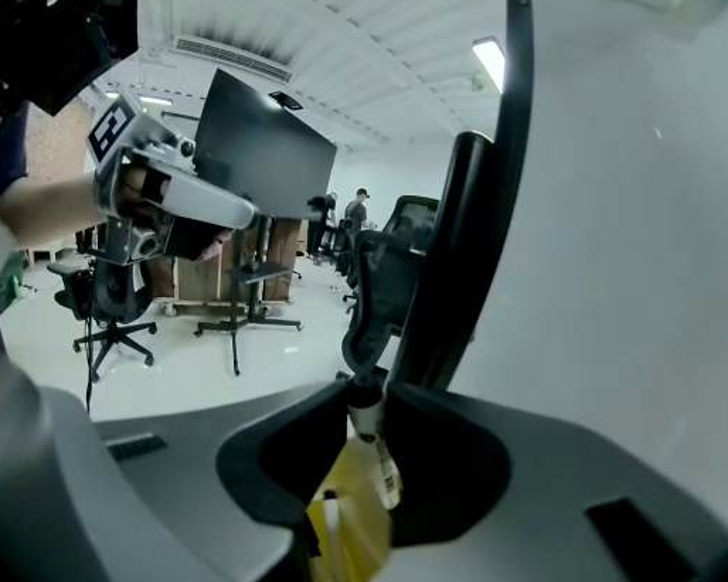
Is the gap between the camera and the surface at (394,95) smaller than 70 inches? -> No
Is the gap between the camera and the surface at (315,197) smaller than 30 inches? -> No
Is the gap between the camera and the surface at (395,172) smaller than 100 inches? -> No
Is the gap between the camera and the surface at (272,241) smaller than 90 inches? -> Yes
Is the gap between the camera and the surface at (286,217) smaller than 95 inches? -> Yes
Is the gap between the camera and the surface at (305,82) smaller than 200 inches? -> Yes
